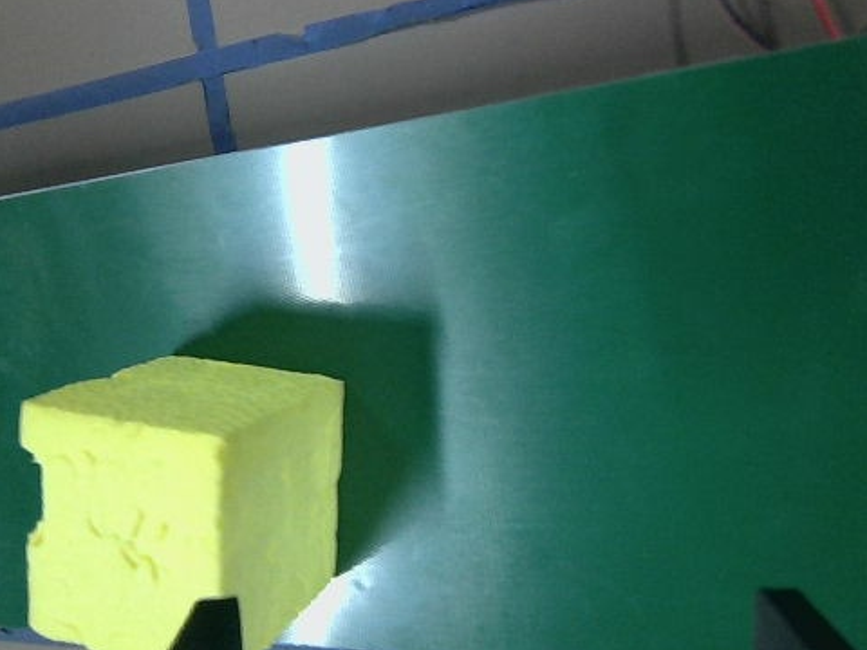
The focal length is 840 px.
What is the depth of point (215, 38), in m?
0.31
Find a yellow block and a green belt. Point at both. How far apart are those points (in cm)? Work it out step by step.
Yellow block: pixel (183, 515), depth: about 19.1 cm
Green belt: pixel (605, 362), depth: about 20.9 cm
Difference in the image plane: about 10.6 cm
Depth difference = 20.9 - 19.1 = 1.8 cm
Distance = sqrt(difference in the image plane^2 + depth difference^2) = sqrt(10.6^2 + 1.8^2) = 10.8 cm
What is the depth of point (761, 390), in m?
0.20
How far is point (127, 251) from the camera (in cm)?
25.4
